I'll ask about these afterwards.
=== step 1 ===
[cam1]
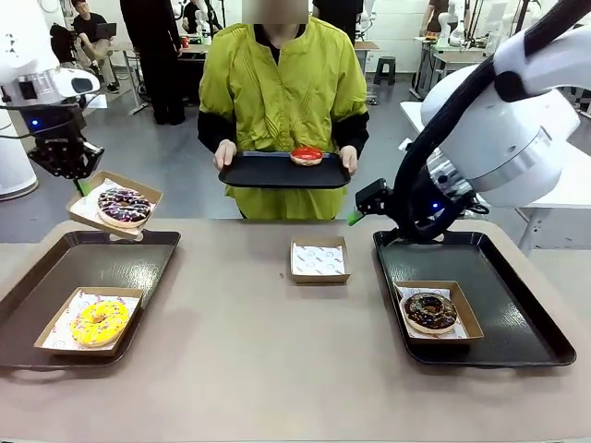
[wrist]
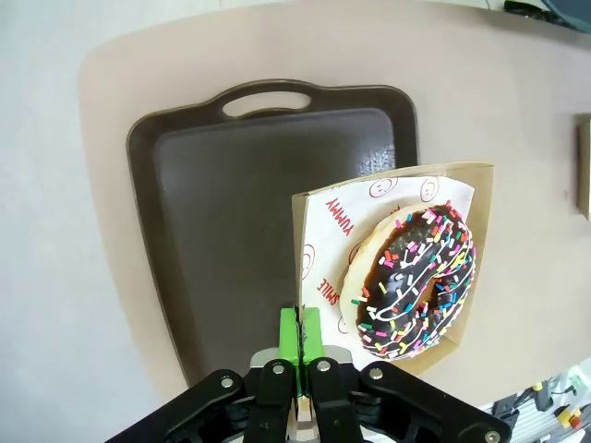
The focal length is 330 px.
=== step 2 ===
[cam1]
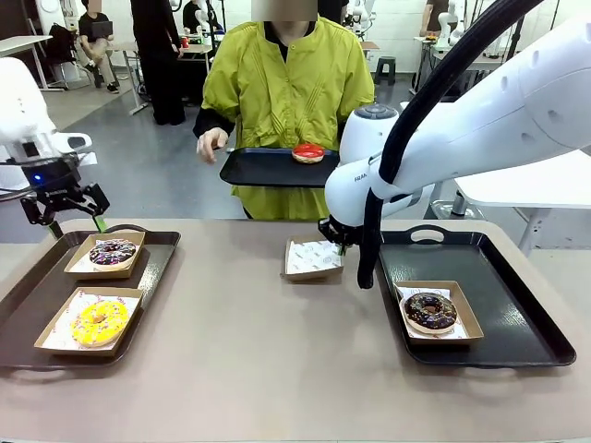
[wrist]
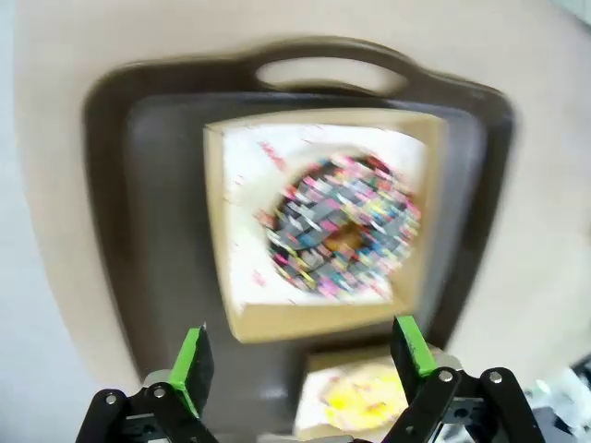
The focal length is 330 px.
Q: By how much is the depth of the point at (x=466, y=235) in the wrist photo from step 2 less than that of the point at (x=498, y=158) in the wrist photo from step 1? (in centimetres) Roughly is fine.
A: 8 cm
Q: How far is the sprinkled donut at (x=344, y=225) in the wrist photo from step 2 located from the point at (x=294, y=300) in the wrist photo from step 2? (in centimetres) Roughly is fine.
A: 8 cm
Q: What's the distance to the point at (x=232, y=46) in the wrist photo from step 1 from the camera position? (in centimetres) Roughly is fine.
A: 30 cm
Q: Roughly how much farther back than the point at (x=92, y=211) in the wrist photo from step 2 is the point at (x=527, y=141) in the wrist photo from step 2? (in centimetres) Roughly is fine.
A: 6 cm
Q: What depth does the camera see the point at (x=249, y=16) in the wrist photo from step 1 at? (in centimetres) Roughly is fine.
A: 29 cm
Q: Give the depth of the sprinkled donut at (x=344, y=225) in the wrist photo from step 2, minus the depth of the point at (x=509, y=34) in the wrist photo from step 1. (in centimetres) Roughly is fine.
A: -11 cm
